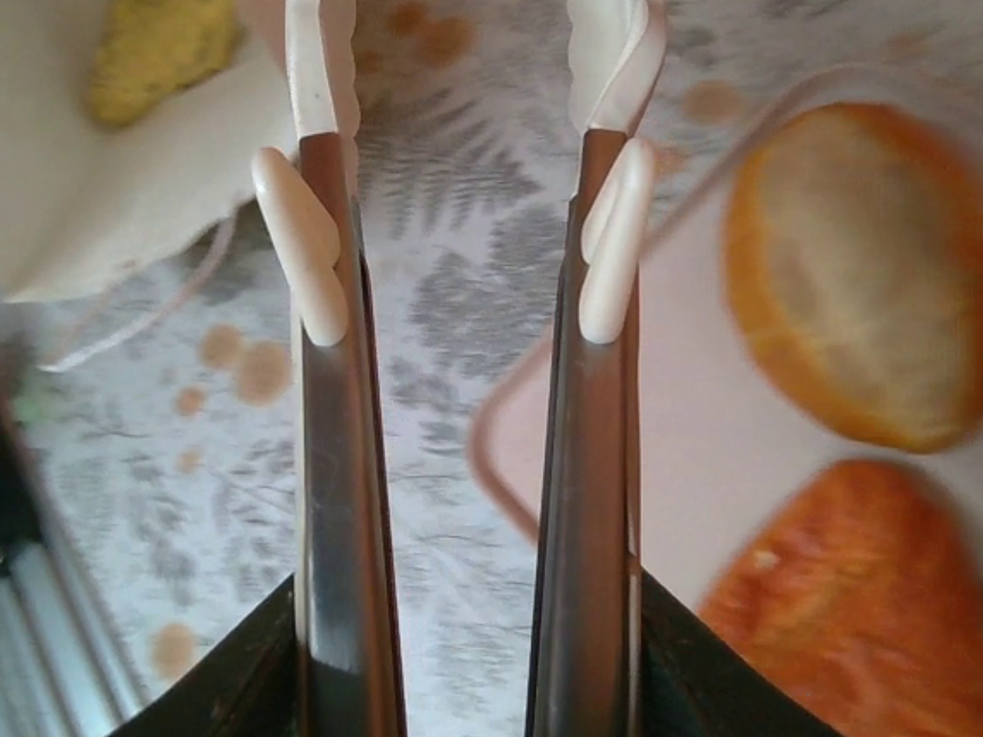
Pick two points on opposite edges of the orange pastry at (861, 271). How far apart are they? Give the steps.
Actual size ≈ 13.4 cm
Edge pixels: (861, 105), (861, 440)
Size in the image = 440 − 105 = 335 px
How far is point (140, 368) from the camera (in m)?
0.432
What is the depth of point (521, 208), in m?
0.363
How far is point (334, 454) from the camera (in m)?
0.080
